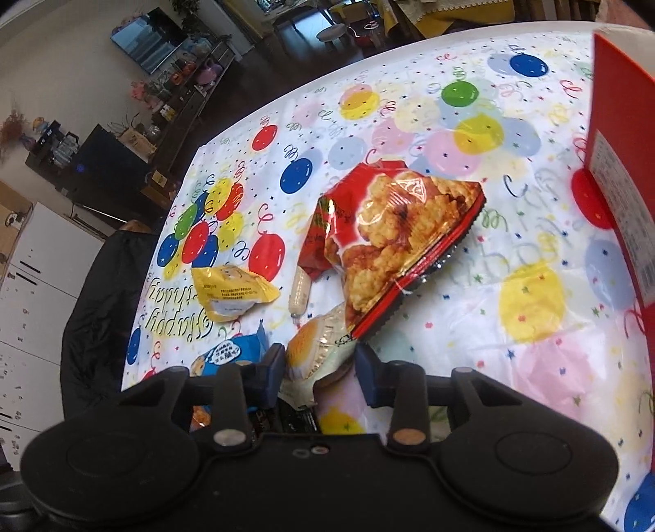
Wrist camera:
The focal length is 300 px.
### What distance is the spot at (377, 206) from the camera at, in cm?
14.0

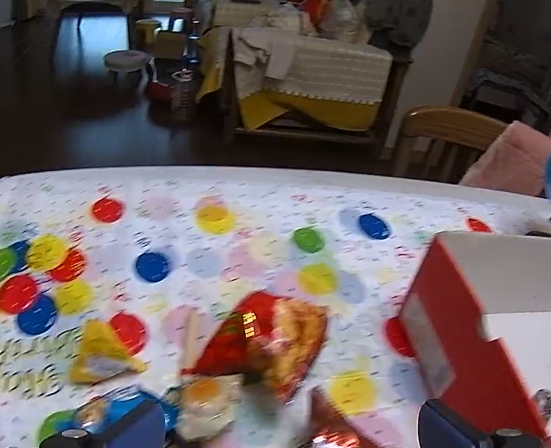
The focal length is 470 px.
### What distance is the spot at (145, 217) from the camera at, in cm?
52.6

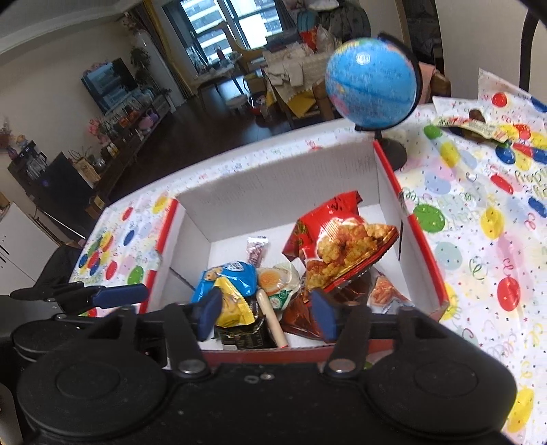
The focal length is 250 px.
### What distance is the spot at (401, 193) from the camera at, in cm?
21.1

